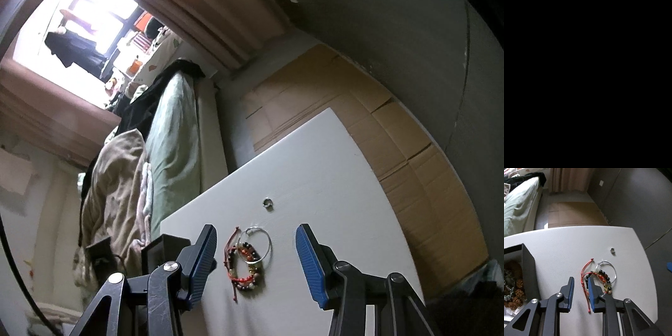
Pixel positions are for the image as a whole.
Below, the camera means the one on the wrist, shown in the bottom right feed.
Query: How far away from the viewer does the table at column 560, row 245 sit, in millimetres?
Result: I'd say 169 millimetres.
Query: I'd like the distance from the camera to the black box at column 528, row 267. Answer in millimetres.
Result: It's roughly 95 millimetres from the lens.
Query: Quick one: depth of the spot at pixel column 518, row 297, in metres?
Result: About 0.077 metres.
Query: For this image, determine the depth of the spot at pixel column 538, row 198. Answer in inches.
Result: Roughly 26.6 inches.
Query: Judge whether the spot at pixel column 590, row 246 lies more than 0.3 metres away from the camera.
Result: no
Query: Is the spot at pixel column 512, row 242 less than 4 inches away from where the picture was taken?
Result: no
